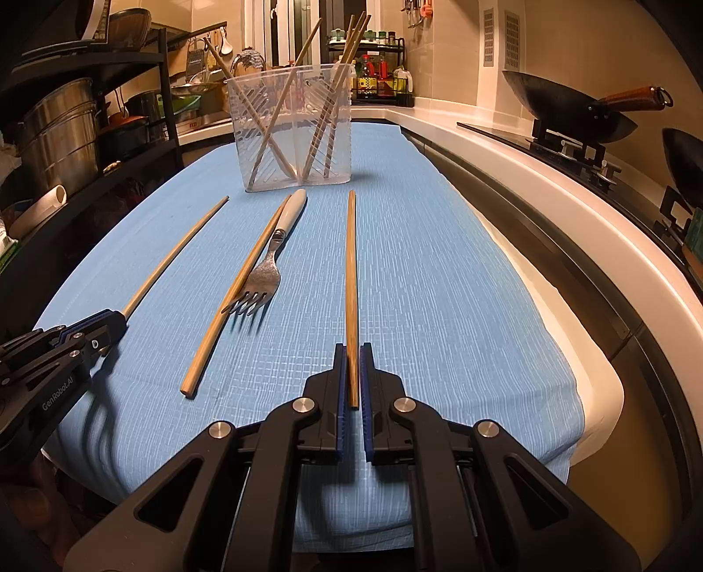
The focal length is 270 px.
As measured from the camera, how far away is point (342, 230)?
232 millimetres

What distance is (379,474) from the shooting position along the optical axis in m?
0.089

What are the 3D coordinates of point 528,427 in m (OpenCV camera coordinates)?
(0.084, 0.066, 0.095)

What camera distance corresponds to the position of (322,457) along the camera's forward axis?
0.216 ft

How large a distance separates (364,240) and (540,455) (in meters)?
0.193

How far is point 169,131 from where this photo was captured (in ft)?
2.368

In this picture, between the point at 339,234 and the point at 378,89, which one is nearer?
the point at 339,234

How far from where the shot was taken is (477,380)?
119 millimetres

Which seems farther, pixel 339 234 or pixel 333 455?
pixel 339 234

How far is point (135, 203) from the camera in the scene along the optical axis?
2.132 feet

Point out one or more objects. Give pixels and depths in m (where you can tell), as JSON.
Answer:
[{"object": "white-handled fork", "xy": [267, 268], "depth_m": 0.187}, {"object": "holder", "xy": [292, 131], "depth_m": 0.282}, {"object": "black wok", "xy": [567, 109]}, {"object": "loose chopstick", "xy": [237, 290], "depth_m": 0.168}]

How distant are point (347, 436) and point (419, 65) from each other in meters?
1.395

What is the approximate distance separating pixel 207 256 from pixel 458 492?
0.234 metres

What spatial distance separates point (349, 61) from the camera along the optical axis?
232 millimetres

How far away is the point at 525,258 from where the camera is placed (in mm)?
224

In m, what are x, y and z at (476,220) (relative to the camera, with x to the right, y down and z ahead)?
(0.127, -0.069, 0.248)

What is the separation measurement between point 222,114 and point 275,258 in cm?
152.8
